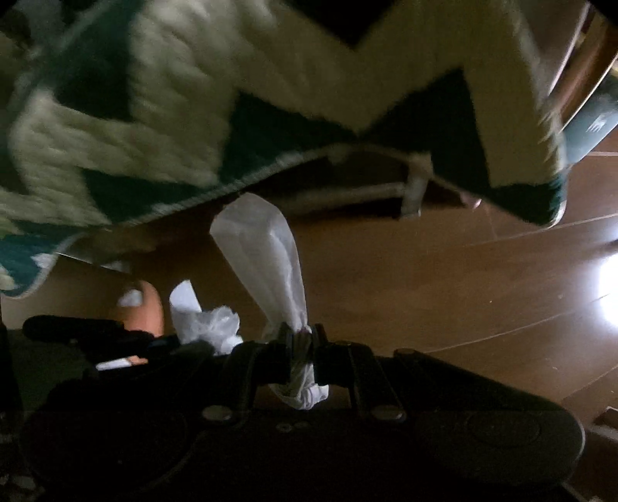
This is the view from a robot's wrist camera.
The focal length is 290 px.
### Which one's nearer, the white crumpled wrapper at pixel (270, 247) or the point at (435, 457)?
Looks like the point at (435, 457).

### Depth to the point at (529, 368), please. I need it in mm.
The depth is 328 mm.

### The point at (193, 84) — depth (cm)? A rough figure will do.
Looks like 14 cm.

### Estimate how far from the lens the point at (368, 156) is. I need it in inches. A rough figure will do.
The point at (368, 156) sits about 14 in away.

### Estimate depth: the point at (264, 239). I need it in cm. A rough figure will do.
Looks like 15 cm.

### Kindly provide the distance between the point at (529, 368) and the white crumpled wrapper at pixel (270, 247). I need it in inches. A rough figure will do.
About 18 in, straight-line.

